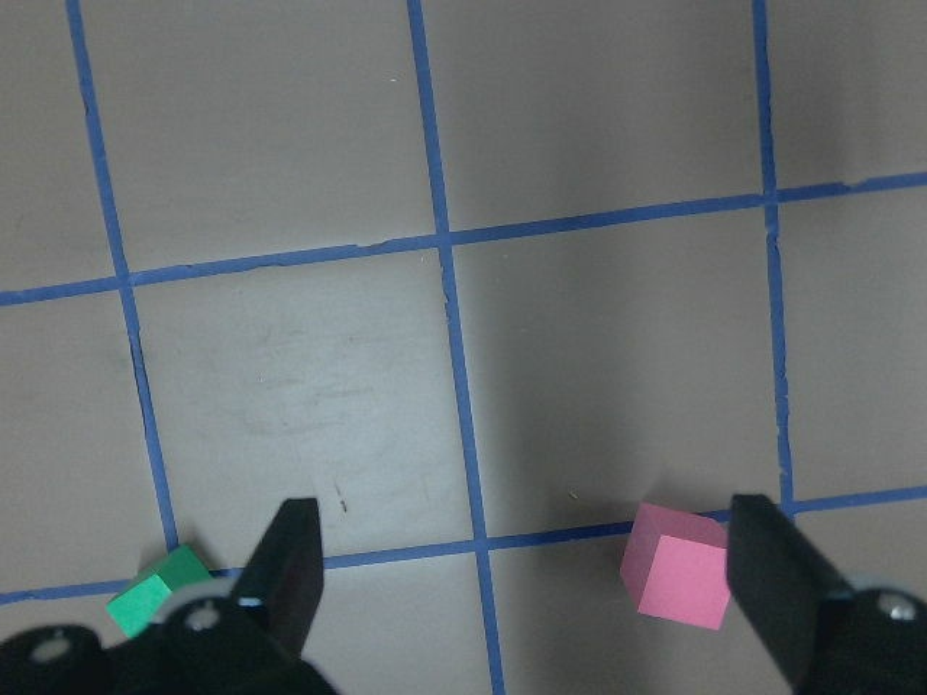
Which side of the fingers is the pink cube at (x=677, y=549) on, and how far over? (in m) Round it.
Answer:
0.12 right
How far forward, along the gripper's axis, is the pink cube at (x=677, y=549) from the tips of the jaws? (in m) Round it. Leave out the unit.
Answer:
0.28
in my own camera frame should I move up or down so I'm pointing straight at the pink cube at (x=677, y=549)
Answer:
down
